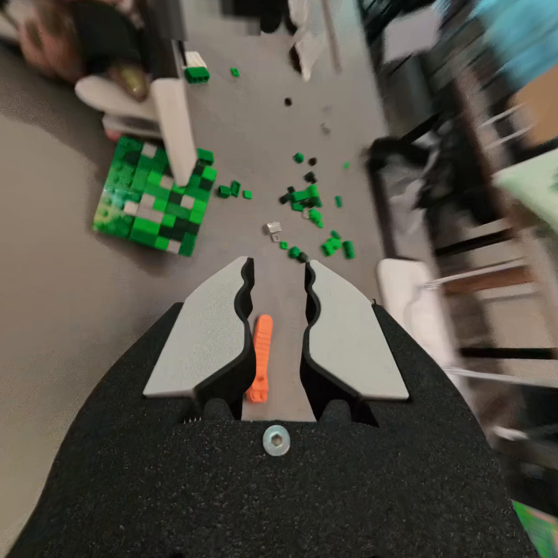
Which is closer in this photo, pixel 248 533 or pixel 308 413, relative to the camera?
pixel 248 533

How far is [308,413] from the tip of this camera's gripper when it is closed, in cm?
16.5

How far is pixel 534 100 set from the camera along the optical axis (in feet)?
4.003

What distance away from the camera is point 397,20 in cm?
221.4

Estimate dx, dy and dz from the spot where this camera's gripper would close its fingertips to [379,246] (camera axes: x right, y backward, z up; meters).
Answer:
(0.162, -0.236, 0.044)

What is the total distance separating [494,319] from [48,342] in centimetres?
401.0

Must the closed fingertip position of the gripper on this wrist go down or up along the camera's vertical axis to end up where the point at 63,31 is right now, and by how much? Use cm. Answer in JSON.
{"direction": "up", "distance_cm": 13.0}

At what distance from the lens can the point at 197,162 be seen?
0.531ft

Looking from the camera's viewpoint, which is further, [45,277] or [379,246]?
[379,246]

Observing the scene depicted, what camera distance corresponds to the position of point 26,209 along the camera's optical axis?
142 mm

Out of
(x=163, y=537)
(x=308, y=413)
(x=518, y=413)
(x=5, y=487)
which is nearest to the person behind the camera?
(x=163, y=537)

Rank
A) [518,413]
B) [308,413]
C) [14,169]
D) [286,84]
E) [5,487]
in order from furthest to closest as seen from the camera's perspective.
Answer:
[518,413] > [286,84] > [308,413] > [14,169] > [5,487]

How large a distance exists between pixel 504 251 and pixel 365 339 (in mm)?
3722

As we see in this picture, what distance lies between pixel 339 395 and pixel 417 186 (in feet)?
1.449

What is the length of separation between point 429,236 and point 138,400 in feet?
9.293

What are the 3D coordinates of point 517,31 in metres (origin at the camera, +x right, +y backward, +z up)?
(3.163, -3.101, 3.282)

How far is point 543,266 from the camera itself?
25.4 cm

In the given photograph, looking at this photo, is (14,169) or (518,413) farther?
(518,413)

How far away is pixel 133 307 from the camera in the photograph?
163 millimetres

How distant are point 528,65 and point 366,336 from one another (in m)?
5.149

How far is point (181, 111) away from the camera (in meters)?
0.138

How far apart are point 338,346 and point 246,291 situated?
0.045 m

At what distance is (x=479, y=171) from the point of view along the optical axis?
134.6 cm

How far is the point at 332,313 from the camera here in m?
0.088

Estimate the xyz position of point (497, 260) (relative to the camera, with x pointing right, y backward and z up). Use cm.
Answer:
(257.7, -276.2, 21.8)

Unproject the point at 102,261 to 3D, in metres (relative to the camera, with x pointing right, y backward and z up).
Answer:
(-0.120, -0.159, 0.012)

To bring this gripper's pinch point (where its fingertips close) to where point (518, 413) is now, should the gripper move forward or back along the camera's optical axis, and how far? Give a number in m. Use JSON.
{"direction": "forward", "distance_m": 2.518}
